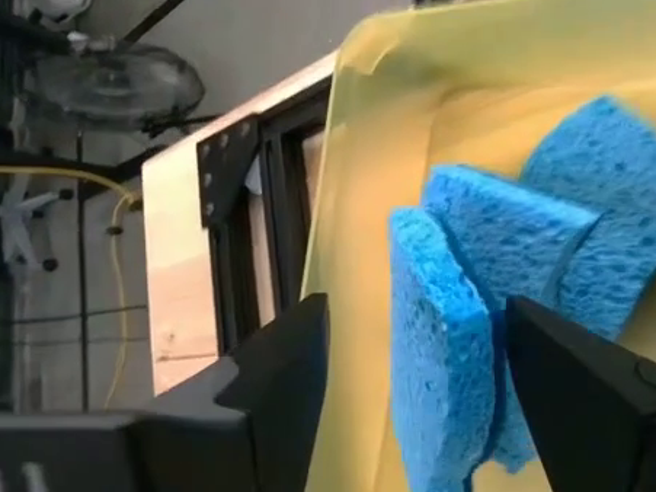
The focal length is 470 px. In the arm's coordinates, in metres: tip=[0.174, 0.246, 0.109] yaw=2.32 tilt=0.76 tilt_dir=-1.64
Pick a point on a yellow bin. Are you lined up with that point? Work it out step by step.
Yellow bin: at (378, 133)
Spot straight below the gripper: (546, 320)
Error right in the picture ≈ -0.065 m
Error up in the picture ≈ 0.088 m
Picture right, in the arm's axes = (cos(yaw), sin(yaw)) = (cos(2.32), sin(2.32)) = (-0.681, 0.732)
Picture up, in the arm's axes = (-sin(yaw), cos(yaw)) = (-0.732, -0.681)
Move = error right * picture right + error up * picture up = -0.065 * (-0.681, 0.732) + 0.088 * (-0.732, -0.681) = (-0.020, -0.108) m
Target = tip + move = (0.174, 0.246) + (-0.020, -0.108) = (0.154, 0.138) m
Distance to move = sqrt((-0.020)^2 + (-0.108)^2) = 0.110 m
Lined up (within 0.02 m)? 0.110 >= 0.02, so no
